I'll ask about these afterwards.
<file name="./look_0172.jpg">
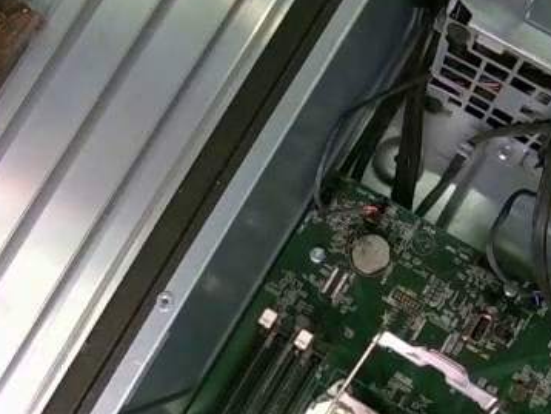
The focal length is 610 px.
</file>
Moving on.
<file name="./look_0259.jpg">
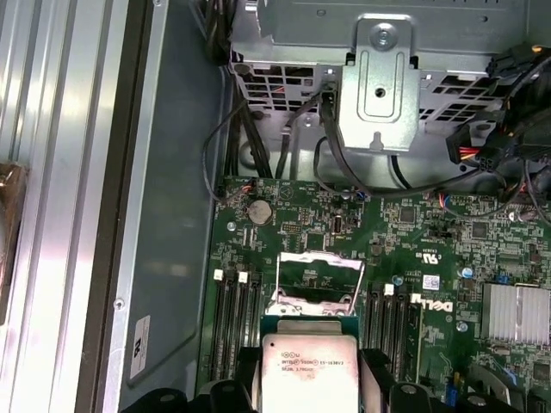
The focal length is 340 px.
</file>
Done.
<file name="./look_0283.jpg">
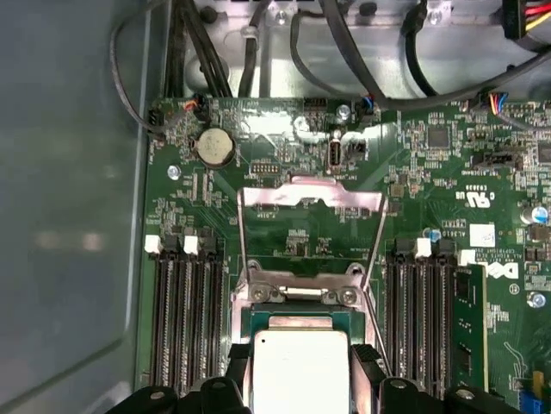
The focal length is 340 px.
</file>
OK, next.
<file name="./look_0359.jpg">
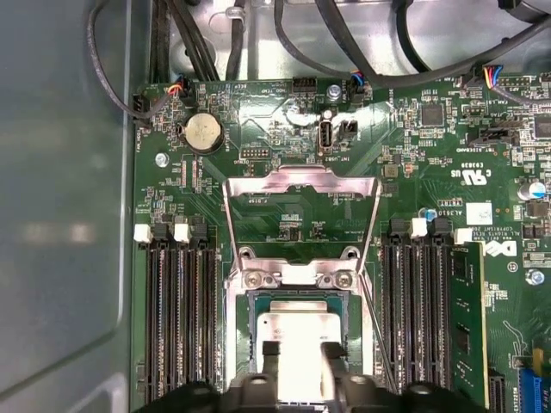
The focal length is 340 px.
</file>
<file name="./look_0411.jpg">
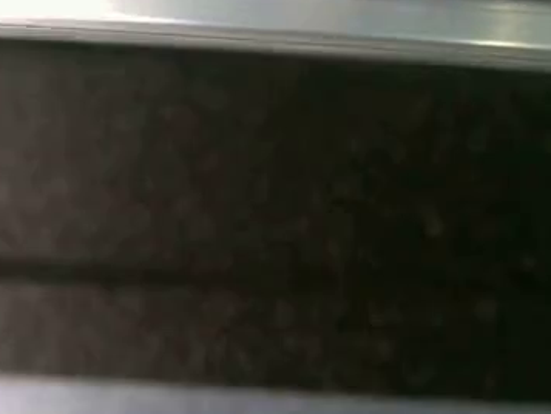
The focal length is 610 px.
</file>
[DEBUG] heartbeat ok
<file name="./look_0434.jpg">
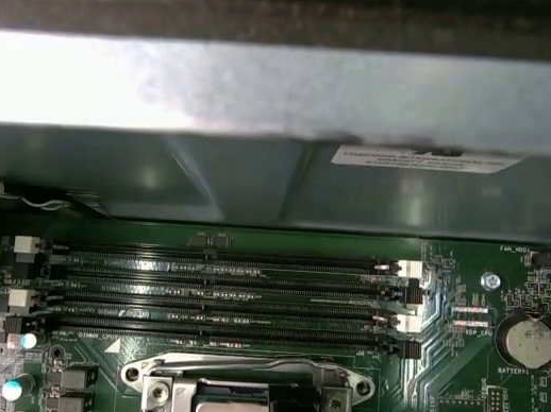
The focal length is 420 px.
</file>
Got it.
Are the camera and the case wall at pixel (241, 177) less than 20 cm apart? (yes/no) Yes.
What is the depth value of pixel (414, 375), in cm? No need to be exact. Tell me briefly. 17 cm, roughly.
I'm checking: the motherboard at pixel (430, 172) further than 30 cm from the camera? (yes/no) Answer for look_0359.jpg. No.
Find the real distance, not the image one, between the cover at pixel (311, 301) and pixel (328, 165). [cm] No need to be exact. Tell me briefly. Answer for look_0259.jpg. Somewhere around 12 cm.
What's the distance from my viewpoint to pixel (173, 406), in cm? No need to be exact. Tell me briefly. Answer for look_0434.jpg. Estimated at 16 cm.
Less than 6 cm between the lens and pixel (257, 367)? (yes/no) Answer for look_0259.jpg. No.
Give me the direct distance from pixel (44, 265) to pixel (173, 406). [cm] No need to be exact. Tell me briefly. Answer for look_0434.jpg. Straight line: 7 cm.
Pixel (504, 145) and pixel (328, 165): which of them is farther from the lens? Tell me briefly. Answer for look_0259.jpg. Pixel (328, 165), by depth.
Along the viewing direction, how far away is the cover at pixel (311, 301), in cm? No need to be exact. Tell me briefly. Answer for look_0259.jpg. About 28 cm from the camera.
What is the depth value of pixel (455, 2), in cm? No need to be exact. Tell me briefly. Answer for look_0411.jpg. Depth: 20 cm.
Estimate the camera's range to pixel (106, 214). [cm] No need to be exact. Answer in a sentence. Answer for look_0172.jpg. It's roughly 37 cm from the lens.
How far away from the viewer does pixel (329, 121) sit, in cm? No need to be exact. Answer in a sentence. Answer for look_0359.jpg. Its depth is about 17 cm.
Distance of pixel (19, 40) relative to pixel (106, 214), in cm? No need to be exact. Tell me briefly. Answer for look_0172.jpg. About 12 cm, straight-line.
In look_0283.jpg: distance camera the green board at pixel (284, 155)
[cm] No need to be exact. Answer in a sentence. That's 19 cm.
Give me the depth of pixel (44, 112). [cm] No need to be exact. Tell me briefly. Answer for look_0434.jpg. 3 cm or so.
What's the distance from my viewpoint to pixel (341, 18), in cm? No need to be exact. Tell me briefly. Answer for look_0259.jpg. Roughly 22 cm.
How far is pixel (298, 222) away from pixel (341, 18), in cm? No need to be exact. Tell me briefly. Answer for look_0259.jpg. Estimated: 15 cm.
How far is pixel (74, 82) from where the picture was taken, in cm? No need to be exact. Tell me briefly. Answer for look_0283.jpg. 13 cm, roughly.
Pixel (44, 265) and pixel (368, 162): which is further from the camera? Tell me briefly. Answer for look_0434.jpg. Pixel (44, 265).
